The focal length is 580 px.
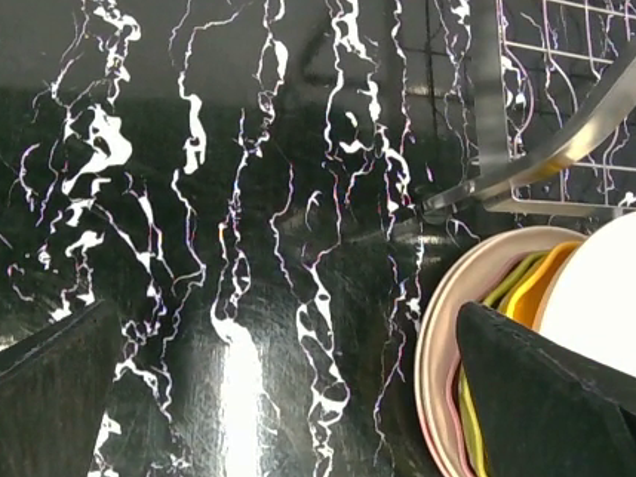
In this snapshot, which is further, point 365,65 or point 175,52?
point 365,65

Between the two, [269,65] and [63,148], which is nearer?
[63,148]

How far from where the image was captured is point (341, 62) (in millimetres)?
412

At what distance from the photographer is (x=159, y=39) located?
1.218 ft

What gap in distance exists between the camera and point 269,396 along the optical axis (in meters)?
0.357

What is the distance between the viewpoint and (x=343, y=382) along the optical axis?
1.227 feet

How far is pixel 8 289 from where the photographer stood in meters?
0.319

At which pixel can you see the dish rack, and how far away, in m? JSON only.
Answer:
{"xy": [488, 46], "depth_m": 0.367}

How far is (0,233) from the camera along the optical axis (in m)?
0.322

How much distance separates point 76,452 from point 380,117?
33.8 cm

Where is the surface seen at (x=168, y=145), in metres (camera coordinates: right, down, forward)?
(-0.094, -0.058, 0.362)

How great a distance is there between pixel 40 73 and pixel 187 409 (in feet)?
0.725

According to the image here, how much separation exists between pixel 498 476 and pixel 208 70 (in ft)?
1.057

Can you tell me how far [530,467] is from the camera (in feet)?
0.353

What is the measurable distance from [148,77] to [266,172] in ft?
0.313

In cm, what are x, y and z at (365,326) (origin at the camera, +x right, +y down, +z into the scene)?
(3.1, 5.9, 38.5)

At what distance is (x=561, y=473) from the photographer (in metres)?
0.095

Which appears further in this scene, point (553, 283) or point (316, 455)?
point (316, 455)
